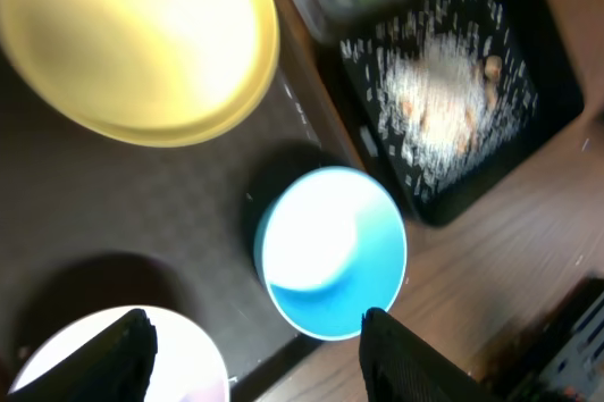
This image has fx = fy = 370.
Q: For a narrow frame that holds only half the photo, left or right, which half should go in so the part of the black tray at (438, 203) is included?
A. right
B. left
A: A. right
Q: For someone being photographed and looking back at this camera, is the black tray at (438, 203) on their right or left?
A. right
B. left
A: B. left
